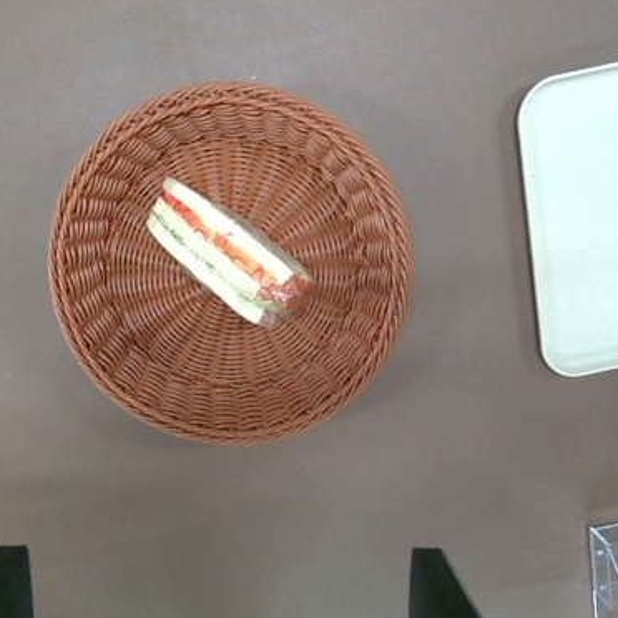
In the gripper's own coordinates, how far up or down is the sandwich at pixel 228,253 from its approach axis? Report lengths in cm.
up: 7.1 cm
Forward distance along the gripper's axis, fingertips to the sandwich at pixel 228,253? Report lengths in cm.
about 32.3 cm
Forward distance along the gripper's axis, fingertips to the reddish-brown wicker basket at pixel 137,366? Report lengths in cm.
about 40.7 cm
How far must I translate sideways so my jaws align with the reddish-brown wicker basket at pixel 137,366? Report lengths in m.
left: 0.106 m
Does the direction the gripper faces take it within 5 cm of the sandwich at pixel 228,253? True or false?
false
